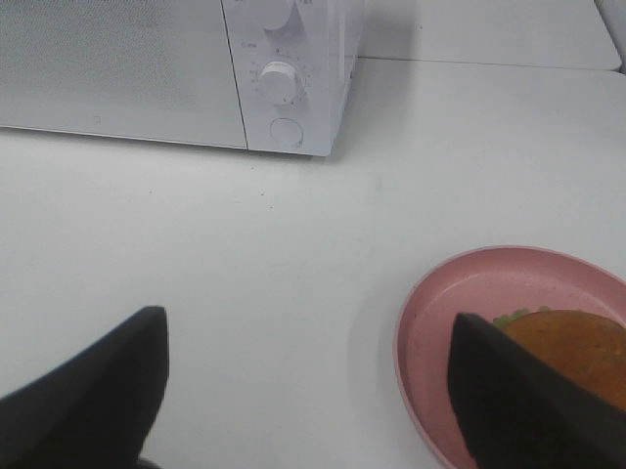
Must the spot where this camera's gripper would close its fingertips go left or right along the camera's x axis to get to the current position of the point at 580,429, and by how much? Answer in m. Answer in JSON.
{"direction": "right", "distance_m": 0.039}

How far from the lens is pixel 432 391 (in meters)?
0.361

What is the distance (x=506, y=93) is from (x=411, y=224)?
0.259m

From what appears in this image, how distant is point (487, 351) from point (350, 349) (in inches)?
11.80

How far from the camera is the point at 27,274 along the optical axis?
45.2cm

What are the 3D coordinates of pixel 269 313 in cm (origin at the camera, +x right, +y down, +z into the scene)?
(-3.7, 8.2, 41.6)

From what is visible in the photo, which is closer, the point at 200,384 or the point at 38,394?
the point at 38,394

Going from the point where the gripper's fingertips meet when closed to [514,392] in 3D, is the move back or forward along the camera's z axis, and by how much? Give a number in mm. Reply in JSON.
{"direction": "back", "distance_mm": 28}

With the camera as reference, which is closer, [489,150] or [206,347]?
[206,347]

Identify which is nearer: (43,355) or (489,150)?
(43,355)

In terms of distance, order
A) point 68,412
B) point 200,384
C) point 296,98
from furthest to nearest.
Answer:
point 296,98, point 200,384, point 68,412

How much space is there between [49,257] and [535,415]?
18.72 inches

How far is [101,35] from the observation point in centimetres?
46.2

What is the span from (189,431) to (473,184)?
1.162ft

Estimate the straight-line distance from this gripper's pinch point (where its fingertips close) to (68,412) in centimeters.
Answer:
6.1

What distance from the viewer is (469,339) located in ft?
0.361

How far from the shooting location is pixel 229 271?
44.7cm

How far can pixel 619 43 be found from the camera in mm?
677

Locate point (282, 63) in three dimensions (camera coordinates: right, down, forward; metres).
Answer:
(-0.028, -0.140, 0.447)

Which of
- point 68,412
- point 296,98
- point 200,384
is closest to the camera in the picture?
point 68,412

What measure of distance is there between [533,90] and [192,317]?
492 millimetres

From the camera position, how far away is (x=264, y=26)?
1.345 ft

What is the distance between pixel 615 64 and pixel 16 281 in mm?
744

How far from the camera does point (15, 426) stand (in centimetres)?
6.6

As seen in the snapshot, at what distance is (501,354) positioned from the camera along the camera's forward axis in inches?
3.86

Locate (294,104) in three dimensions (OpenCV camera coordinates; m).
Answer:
(-0.018, -0.110, 0.478)

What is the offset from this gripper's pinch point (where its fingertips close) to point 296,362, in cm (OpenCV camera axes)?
(-1.3, 8.4, 26.5)
